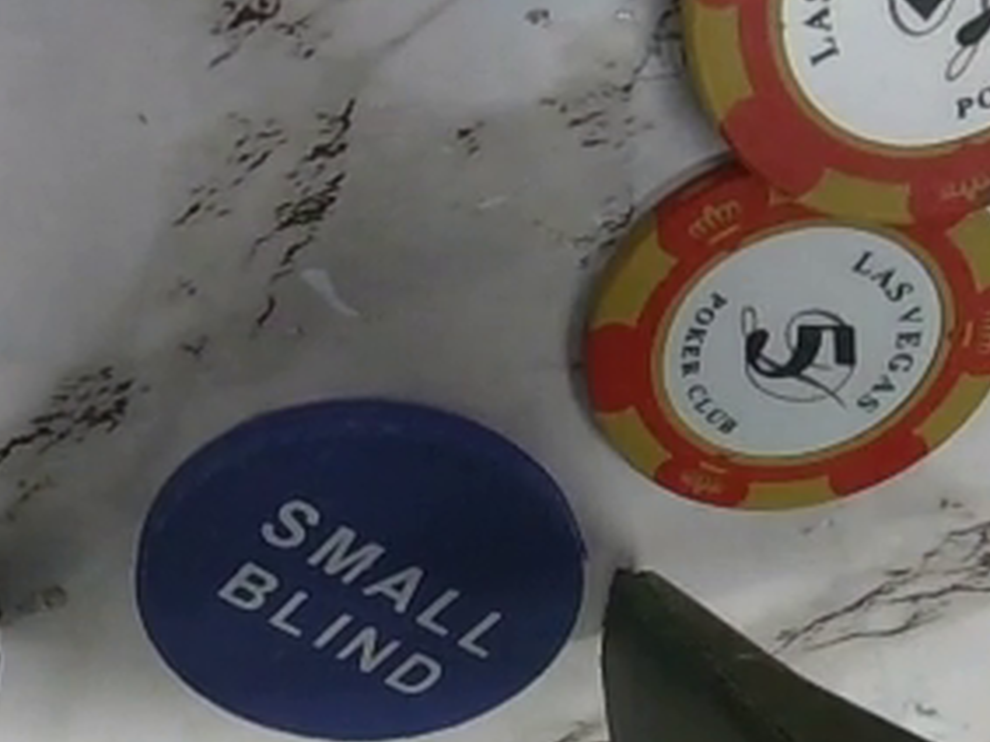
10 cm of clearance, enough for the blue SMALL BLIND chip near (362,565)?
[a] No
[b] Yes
b
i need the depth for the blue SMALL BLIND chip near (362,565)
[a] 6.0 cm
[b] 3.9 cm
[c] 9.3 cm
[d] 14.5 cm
d
